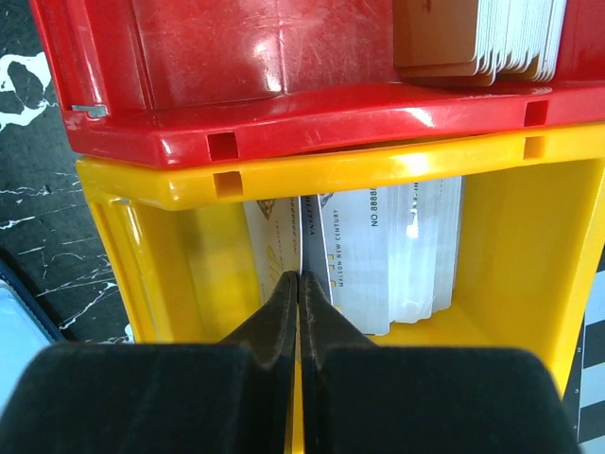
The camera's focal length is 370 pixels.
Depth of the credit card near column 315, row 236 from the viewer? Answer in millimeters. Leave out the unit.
137
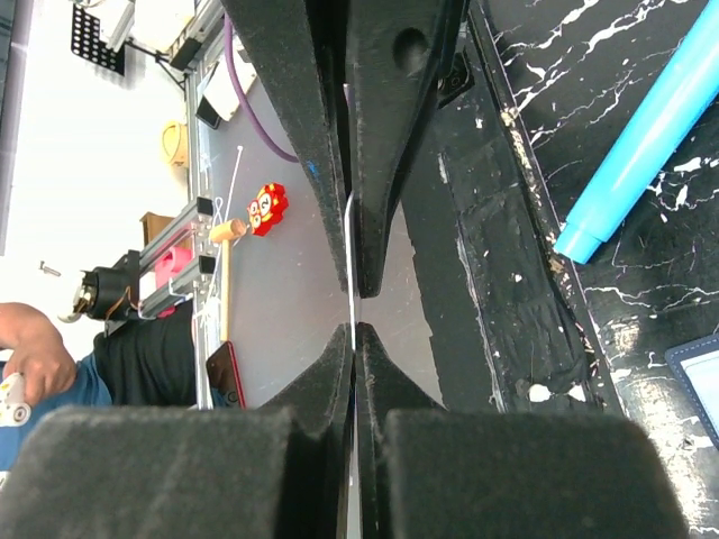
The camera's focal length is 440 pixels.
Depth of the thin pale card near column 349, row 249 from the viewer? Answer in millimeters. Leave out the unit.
132
